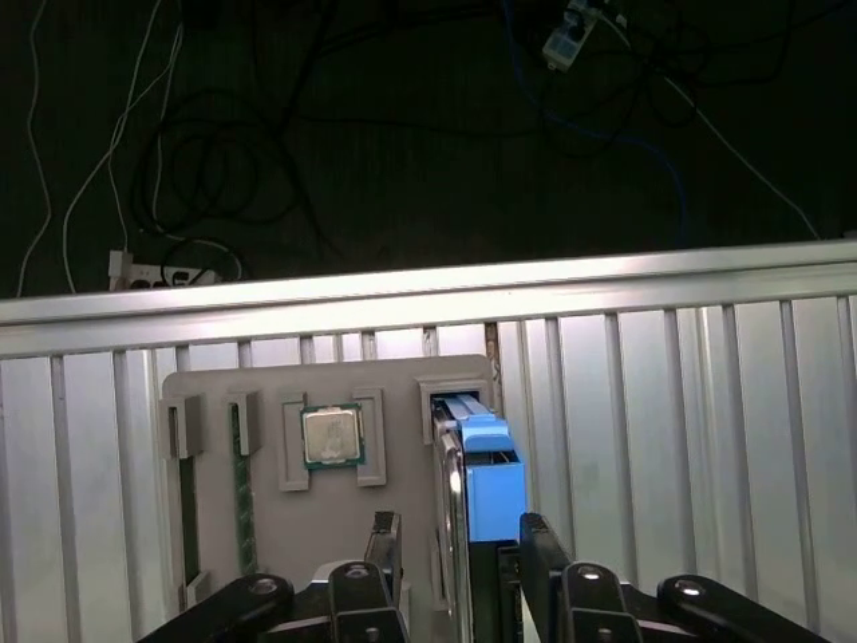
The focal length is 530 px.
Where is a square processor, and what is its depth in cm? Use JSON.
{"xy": [331, 437], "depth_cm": 32.0}
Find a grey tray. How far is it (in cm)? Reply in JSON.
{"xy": [402, 382], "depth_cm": 33.5}
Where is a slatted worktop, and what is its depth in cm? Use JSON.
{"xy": [670, 442], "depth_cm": 34.7}
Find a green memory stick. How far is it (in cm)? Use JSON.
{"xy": [244, 497], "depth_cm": 31.4}
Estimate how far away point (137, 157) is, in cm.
117.3
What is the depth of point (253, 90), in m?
1.17
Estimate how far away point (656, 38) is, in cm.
119.6
